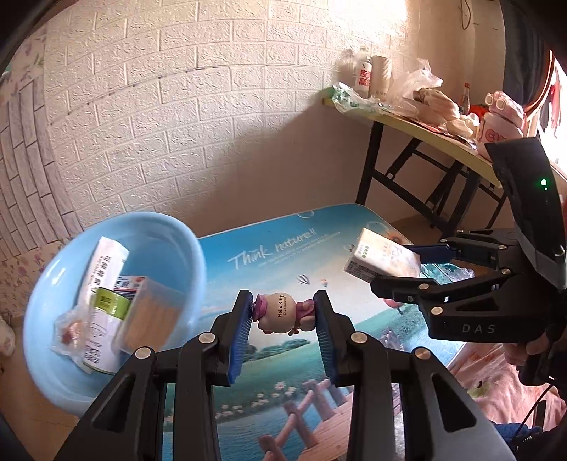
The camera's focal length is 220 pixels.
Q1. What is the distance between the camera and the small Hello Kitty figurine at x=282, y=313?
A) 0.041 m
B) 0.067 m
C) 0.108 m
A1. C)

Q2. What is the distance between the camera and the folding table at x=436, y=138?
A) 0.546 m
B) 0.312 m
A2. B)

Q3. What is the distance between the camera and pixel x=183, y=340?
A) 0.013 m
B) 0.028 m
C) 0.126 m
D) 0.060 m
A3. C)

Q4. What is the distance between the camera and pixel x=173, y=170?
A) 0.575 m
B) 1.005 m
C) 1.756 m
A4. A)

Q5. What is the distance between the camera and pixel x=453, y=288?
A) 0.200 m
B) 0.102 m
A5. B)

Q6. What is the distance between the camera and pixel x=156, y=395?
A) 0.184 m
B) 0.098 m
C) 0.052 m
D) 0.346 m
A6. C)

